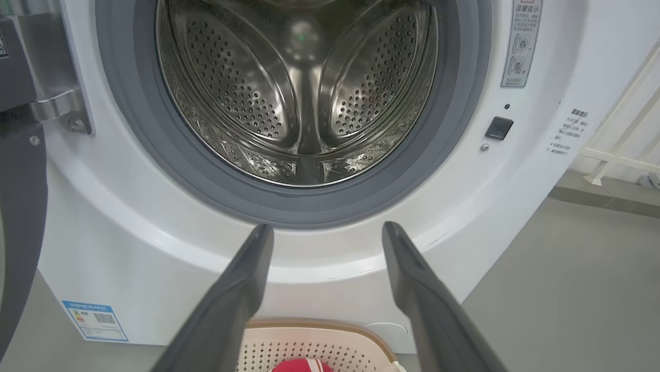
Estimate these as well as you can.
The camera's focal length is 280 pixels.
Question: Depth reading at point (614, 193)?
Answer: approx. 55.8 inches

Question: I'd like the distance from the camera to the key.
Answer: not found

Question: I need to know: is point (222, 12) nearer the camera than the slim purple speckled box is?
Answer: not in frame

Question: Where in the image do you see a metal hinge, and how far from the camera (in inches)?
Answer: (57, 108), 8.8 inches

